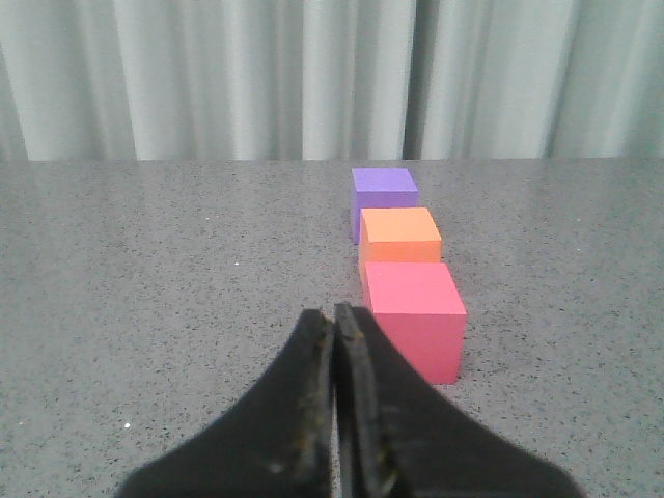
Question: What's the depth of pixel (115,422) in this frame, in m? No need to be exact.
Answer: It's about 0.32 metres away.

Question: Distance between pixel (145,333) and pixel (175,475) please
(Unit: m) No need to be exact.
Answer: Just about 0.36 metres.

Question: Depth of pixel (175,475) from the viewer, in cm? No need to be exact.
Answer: I'd estimate 6 centimetres.

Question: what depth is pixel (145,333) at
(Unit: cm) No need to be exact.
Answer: 39 centimetres or so.

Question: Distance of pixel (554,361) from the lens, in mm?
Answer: It's 373 millimetres away.

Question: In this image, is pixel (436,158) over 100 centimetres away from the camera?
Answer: no

